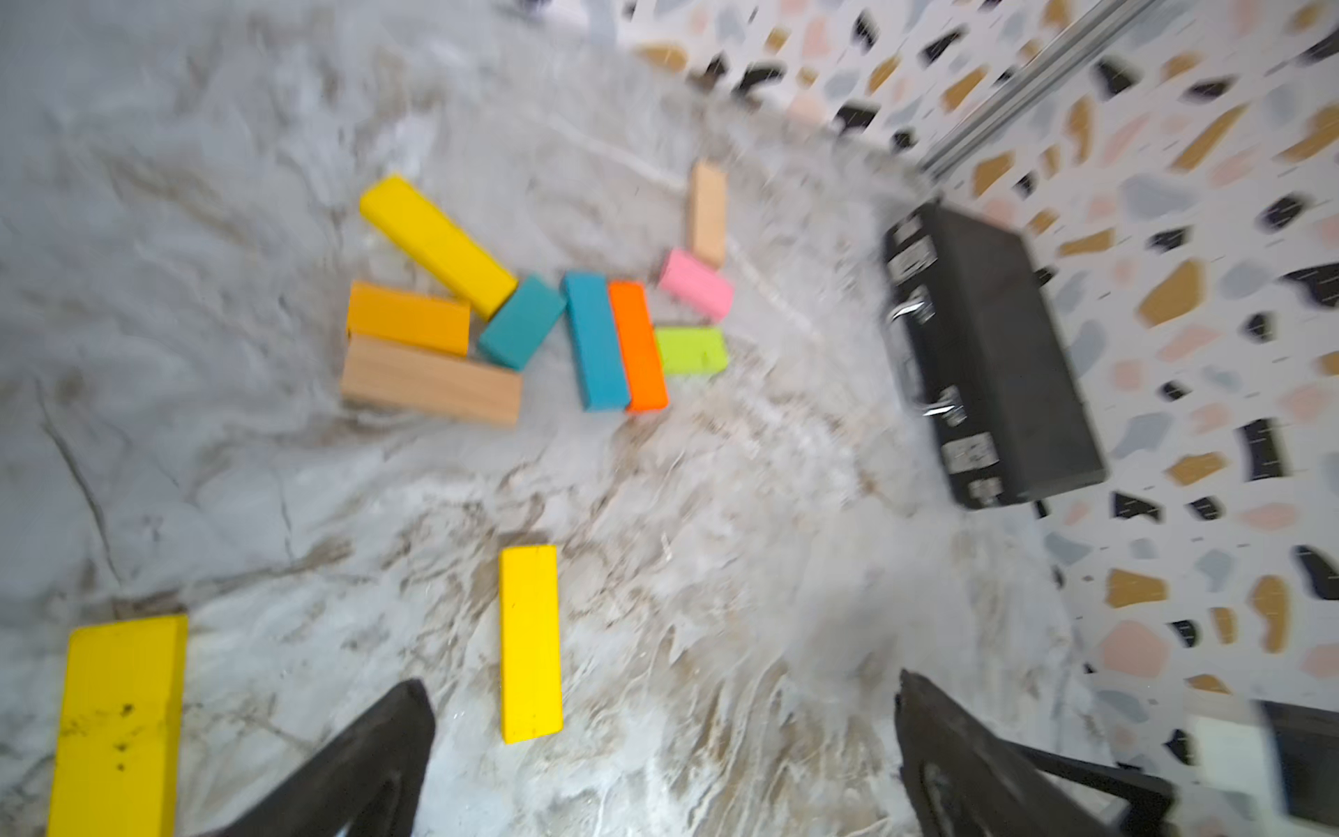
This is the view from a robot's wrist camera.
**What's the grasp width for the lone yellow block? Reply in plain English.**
About 31 millimeters across.

